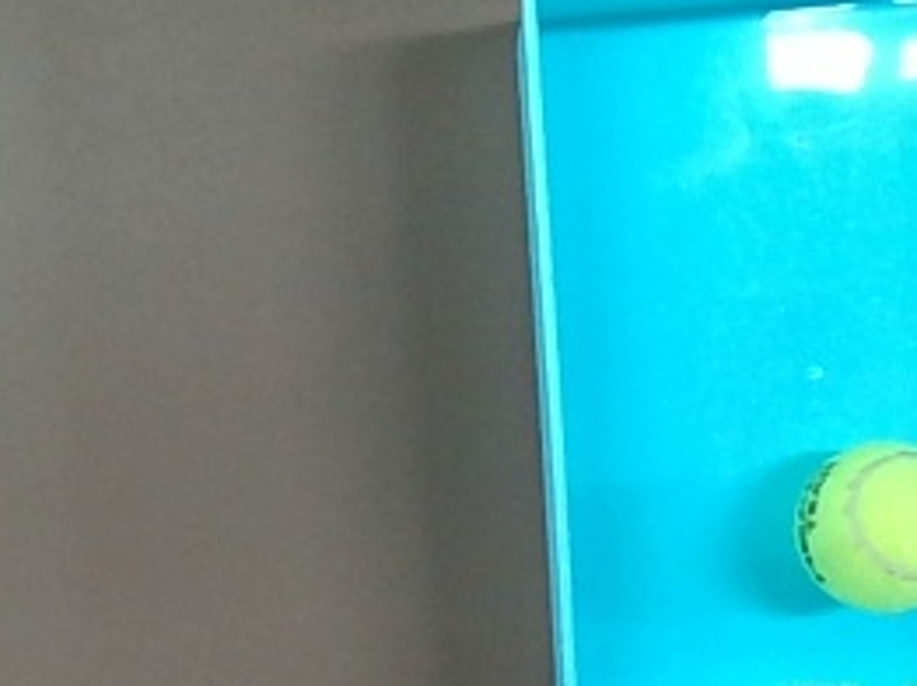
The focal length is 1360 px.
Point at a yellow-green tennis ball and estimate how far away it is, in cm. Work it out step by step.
Position in the image: (887, 523)
Edge pixels: (887, 442), (887, 610)
Size in the image = 610 - 442 = 168 px
Real size ≈ 6.4 cm
Depth = focal length × real size / size in the image = 1360 × 6.4 / 168 = 51.8 cm
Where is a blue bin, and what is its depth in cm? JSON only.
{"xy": [897, 169], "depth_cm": 53.6}
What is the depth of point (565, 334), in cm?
55.0
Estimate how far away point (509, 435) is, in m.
0.56
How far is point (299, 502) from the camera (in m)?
0.56
